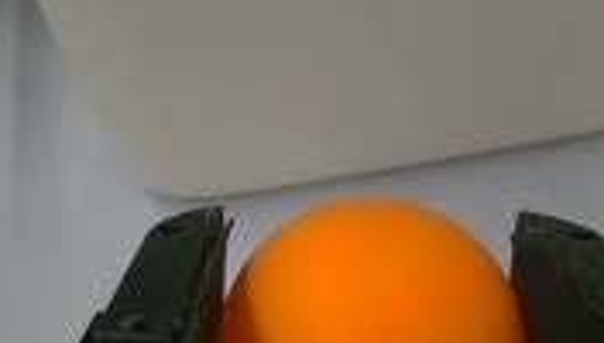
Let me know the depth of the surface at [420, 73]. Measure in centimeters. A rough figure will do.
24 centimeters
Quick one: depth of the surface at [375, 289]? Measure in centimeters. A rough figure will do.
7 centimeters
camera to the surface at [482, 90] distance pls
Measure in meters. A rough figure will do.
0.25 meters
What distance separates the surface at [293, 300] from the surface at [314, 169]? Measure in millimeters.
200 millimeters
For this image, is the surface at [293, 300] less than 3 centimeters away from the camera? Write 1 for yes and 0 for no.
0
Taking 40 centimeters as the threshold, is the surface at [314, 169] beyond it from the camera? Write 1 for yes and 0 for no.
0
